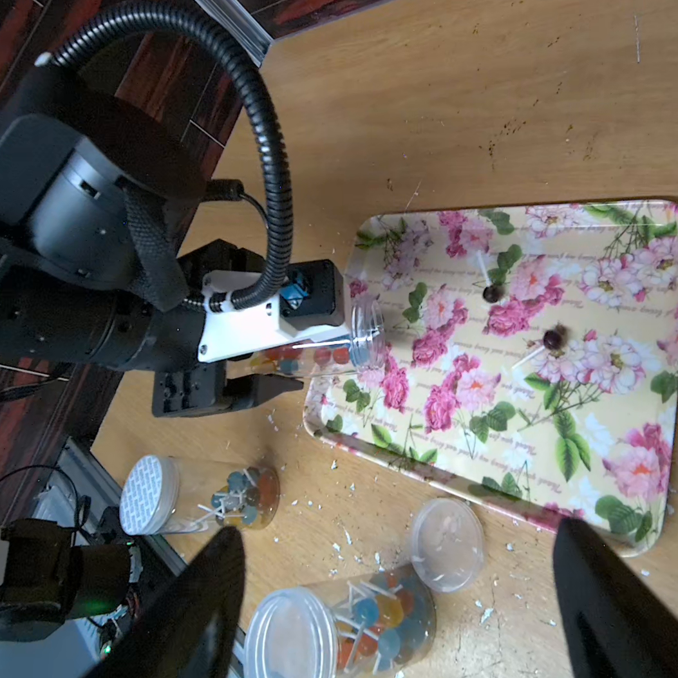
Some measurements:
Q1. Please report the distance between the fingertips and the capped jar. Use m.
A1. Around 0.32 meters

Q2. Left or right: which way must the jaws travel to line up with the tray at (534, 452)?
A2. Right

